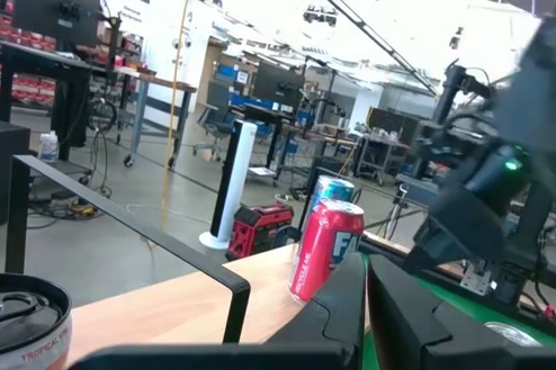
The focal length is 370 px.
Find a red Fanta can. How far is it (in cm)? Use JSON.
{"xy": [335, 223], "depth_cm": 41.9}
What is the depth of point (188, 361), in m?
0.034
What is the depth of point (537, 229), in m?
0.618
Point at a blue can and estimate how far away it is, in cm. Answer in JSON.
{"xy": [335, 189], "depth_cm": 47.6}
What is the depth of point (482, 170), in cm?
31.4
